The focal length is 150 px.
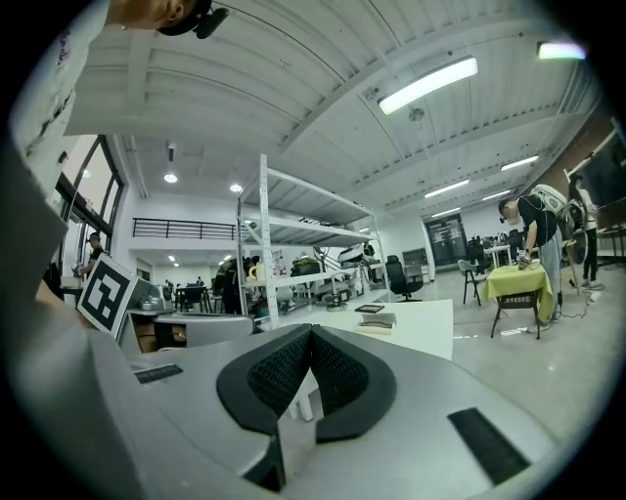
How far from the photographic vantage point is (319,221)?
226.8 cm

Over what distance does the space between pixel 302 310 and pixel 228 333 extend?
146.1 centimetres

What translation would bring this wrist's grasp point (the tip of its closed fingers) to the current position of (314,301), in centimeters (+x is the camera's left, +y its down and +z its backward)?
(-2.1, 56.3, -158.5)

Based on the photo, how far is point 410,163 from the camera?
221.5 cm

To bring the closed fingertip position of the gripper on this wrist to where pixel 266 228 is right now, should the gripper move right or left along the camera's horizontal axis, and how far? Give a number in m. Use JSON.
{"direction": "left", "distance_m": 0.288}

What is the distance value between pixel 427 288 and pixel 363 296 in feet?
9.88

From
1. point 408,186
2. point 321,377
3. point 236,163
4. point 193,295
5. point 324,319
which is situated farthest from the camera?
point 408,186

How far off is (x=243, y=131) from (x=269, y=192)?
1199 millimetres

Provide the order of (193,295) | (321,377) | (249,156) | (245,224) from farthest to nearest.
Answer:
(193,295)
(249,156)
(245,224)
(321,377)

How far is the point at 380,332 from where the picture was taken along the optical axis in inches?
19.21

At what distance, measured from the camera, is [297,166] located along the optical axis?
94.27 inches

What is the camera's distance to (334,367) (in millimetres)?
72

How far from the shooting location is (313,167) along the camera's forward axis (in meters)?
2.46

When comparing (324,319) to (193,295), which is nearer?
(324,319)

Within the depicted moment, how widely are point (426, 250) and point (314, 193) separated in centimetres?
446.9

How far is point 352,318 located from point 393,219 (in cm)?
493.2

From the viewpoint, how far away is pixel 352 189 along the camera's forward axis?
3.17 meters

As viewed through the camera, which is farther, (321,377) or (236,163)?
(236,163)

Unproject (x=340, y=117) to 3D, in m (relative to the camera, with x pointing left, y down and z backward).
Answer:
(-0.357, -1.715, -1.515)

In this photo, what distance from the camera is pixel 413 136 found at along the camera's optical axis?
1.75 metres

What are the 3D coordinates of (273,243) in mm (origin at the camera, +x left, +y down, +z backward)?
(440, -65, -1590)

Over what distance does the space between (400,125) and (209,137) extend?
2.72 meters

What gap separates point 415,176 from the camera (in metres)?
2.83

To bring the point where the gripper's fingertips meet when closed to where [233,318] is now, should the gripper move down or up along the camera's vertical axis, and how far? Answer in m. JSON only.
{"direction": "down", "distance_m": 0.022}

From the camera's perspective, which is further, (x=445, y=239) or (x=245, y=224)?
(x=445, y=239)

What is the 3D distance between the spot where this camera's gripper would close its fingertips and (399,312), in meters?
0.78

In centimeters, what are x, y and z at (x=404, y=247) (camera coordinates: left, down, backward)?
(-302.2, -6.7, -443.1)
